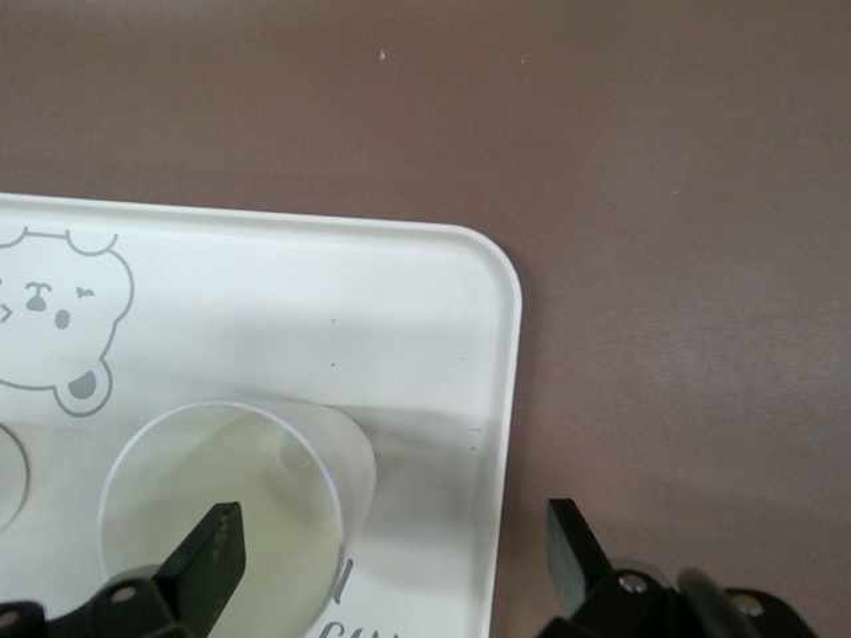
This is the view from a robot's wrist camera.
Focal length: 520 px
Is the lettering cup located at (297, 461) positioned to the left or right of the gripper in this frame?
To line up with the lettering cup, the gripper must shift left.

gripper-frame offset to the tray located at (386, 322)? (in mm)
The TCP reaches the tray located at (386, 322) after a tool-frame translation of 7 millimetres left, 51 millimetres up and 72 millimetres forward.

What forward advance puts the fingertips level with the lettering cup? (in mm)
In the gripper's forward direction, the gap from the tips to the lettering cup measures 66 millimetres.

